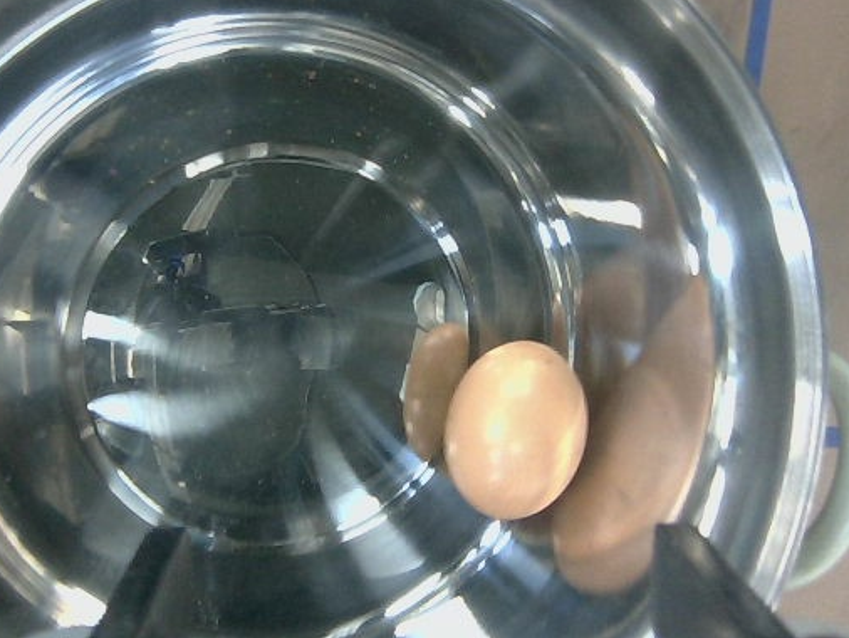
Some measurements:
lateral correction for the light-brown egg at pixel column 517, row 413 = Right.
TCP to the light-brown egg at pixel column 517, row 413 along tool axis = 0.07 m.
